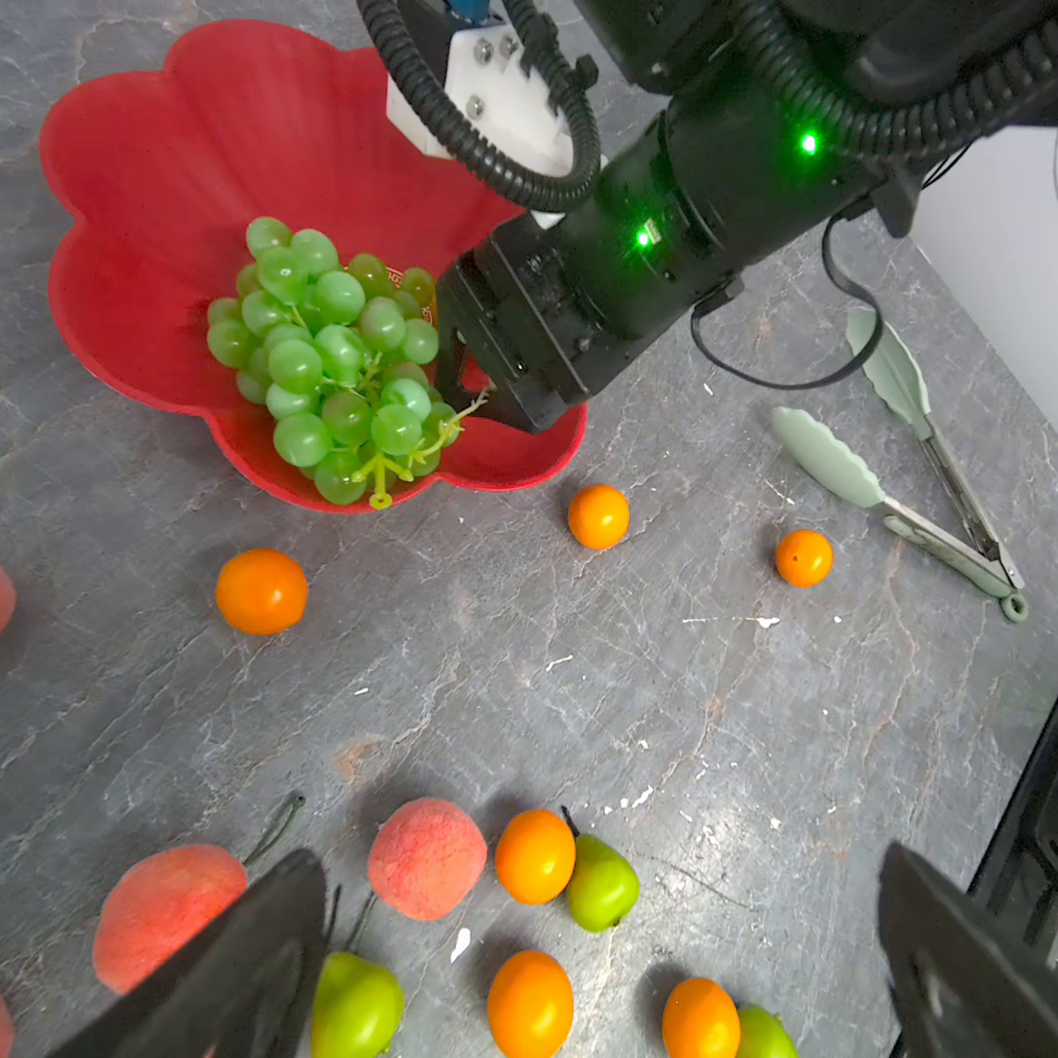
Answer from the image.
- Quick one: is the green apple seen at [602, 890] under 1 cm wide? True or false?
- false
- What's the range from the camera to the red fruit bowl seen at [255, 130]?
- roughly 29.7 cm
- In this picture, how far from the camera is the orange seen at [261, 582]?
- roughly 23.1 cm
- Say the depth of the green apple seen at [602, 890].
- roughly 24.4 cm
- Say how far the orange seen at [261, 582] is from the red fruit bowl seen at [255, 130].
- roughly 22.2 cm
